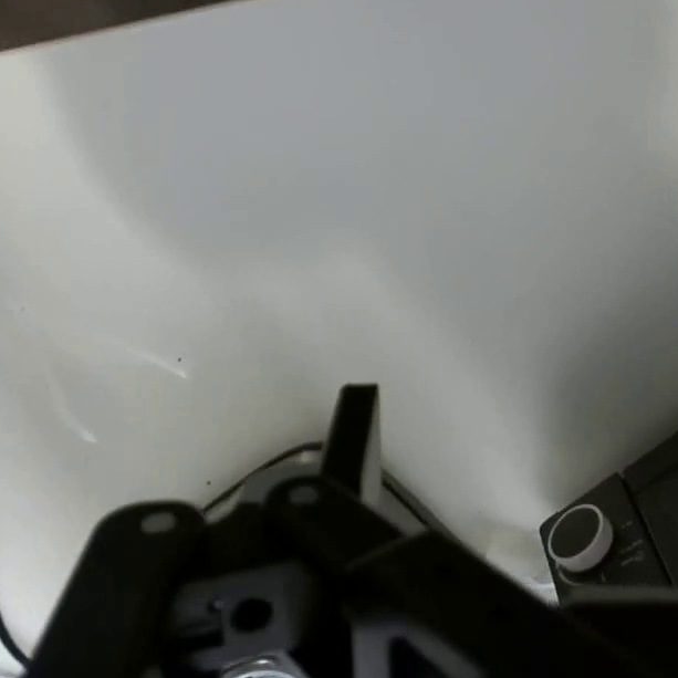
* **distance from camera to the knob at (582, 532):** 51.4 cm
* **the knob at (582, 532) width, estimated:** 4.2 cm
